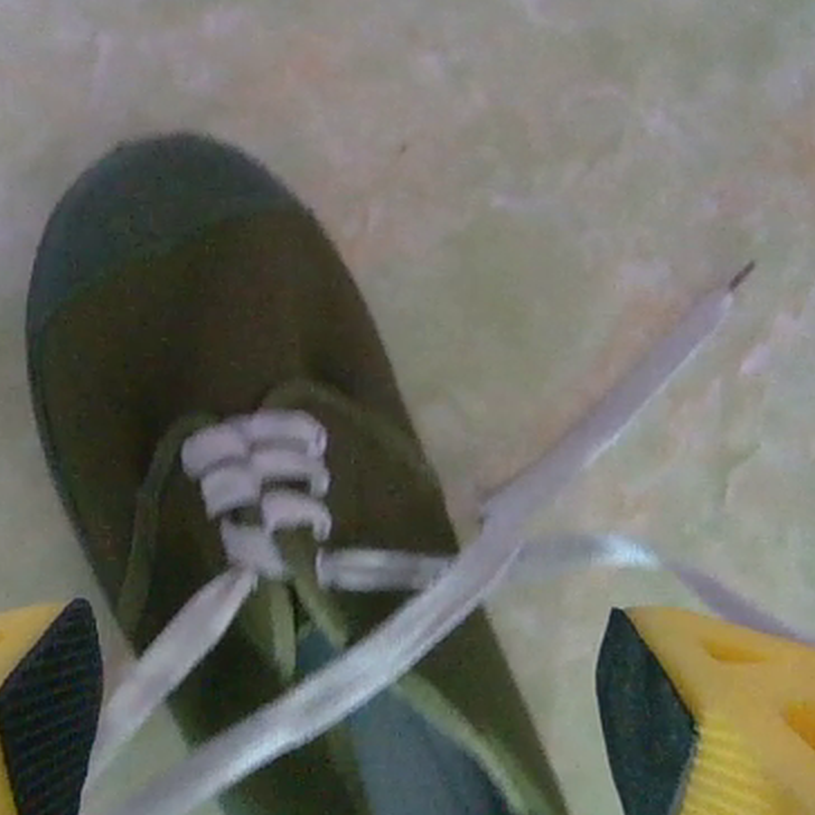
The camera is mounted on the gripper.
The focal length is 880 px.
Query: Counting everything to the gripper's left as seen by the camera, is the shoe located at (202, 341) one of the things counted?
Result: Yes.
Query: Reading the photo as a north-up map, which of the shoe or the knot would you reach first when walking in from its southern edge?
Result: The knot.
